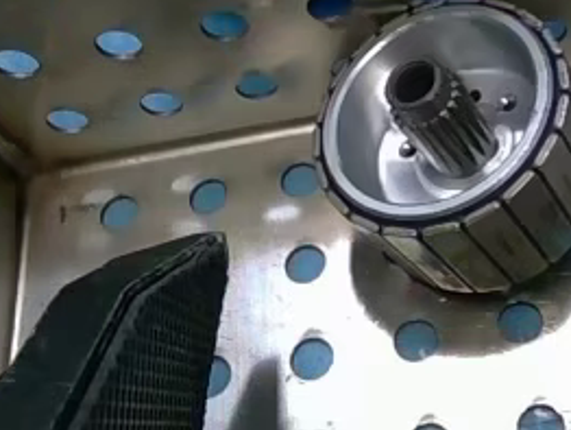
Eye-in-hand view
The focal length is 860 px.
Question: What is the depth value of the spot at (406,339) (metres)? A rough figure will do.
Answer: Somewhere near 0.12m.

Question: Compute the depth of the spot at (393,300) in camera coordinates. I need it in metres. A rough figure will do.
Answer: 0.12m.

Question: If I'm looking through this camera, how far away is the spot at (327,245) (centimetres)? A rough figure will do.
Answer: The depth is 13cm.

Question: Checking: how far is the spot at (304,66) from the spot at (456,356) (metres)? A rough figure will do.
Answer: I get 0.05m.

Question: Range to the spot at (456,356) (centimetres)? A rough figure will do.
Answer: Around 11cm.

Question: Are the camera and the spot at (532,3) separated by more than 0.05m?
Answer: Yep.

